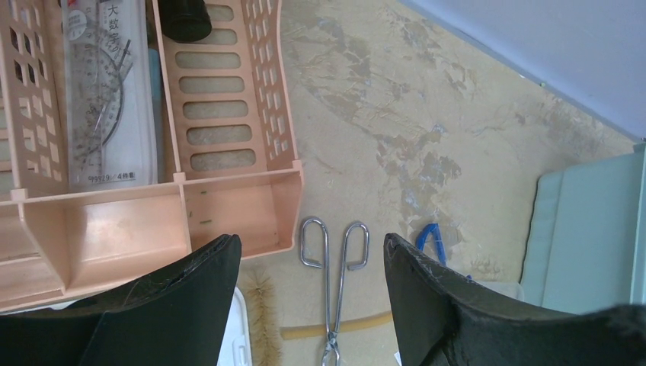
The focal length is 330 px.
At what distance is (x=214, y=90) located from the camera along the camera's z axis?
1.003 feet

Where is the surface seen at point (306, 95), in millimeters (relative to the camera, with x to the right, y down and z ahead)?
(-22, -95, 345)

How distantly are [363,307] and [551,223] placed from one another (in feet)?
0.919

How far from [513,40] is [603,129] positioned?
264 millimetres

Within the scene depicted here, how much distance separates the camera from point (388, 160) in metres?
0.378

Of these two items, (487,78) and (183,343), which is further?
(487,78)

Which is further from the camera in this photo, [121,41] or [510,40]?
[510,40]

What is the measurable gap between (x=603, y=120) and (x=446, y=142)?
1.227 feet

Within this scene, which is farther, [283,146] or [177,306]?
[283,146]

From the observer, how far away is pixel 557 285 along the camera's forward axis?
1.268 feet

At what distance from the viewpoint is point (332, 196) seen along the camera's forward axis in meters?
0.345

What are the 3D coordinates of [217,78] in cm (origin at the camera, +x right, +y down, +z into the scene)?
(-10.4, -10.1, 30.8)

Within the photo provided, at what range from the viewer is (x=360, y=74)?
14.74 inches

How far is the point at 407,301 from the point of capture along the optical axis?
107 mm

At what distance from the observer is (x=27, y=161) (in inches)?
7.37

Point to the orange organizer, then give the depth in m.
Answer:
(228,206), 0.300 m

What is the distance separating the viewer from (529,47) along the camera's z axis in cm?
46.9

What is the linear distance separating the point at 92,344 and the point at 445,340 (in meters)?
0.070
